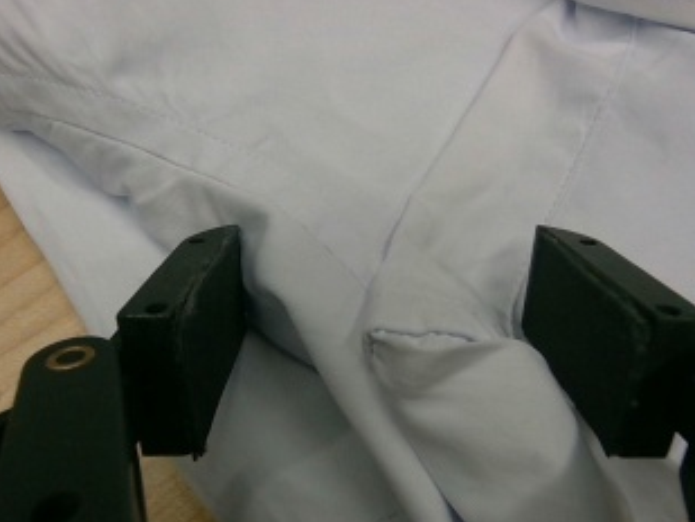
Please determine whether the surface at (228, 46) is closer to the camera than the surface at (250, 381). True or false?
Answer:
false
How far is the surface at (219, 451) from where the picture was taken, in millimeters?
Answer:
86 millimeters
What distance is there between the surface at (183, 156) and the surface at (414, 176), in millimeters?
Answer:
54 millimeters
What is the depth value of the surface at (414, 176), in millimeters?
Answer:
118 millimeters
